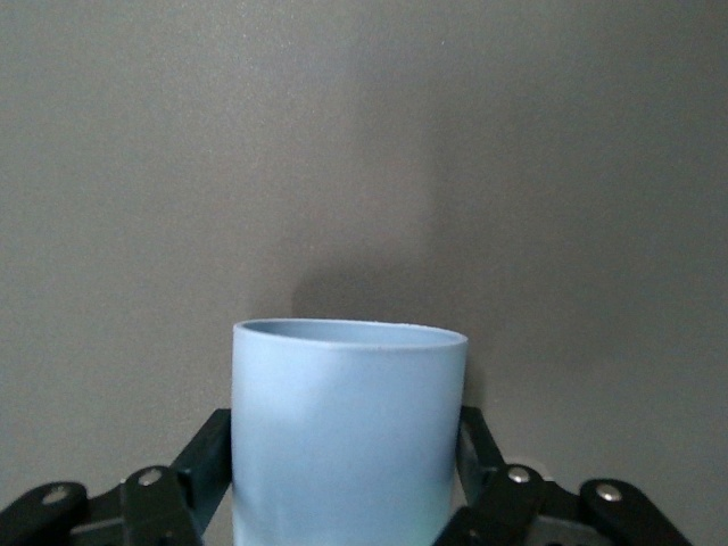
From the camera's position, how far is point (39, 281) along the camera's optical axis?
0.614ft

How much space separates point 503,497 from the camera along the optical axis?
0.10m

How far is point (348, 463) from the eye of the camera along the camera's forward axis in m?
0.12

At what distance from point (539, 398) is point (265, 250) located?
0.13 m

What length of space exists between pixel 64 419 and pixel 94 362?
0.03 meters

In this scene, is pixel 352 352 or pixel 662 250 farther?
pixel 662 250

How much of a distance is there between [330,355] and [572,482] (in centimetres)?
13.8

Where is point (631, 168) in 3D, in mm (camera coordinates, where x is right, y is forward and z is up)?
(114, 188, 46)

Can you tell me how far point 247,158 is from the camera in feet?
0.62

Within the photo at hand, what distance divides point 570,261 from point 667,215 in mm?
46

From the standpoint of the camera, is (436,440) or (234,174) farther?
(234,174)

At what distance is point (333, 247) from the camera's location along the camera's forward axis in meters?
0.19

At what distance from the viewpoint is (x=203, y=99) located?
18.9cm

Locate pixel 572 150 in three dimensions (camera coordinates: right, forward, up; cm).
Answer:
(8.8, 18.8, 5.3)

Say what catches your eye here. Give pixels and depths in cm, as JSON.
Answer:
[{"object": "cup", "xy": [346, 432], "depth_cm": 11.9}]

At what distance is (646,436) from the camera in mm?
186

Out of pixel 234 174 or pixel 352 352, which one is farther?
pixel 234 174

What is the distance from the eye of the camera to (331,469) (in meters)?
0.12
